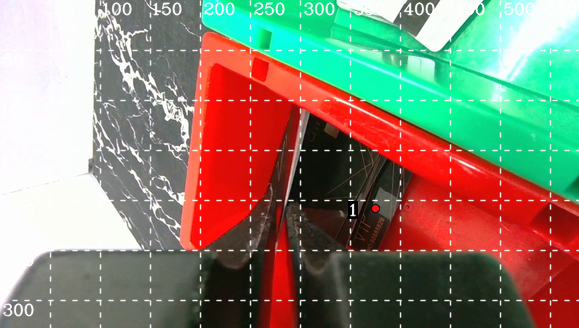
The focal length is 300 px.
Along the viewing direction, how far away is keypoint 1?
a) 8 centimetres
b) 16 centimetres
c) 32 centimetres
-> b
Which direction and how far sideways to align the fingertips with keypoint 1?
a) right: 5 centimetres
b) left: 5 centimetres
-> a
